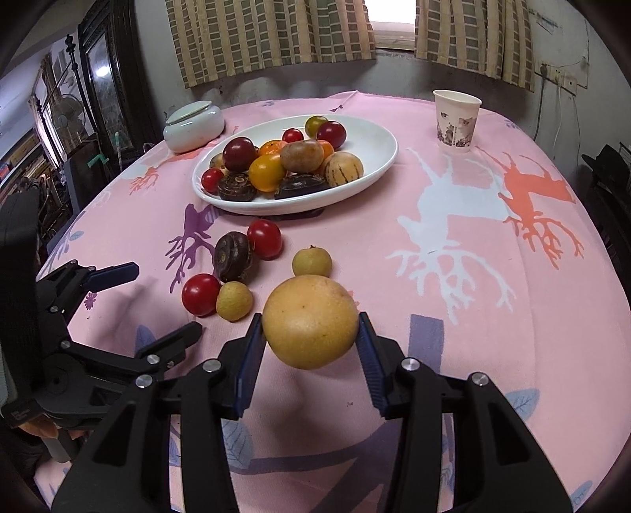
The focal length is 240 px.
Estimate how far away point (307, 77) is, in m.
0.823
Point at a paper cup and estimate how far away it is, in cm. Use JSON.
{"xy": [456, 109], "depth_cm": 23.0}
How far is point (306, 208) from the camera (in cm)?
20.6
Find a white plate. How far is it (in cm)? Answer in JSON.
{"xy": [369, 141], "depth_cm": 29.5}
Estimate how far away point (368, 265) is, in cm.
18.2
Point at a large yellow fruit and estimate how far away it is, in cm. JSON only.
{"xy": [310, 314], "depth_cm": 9.8}
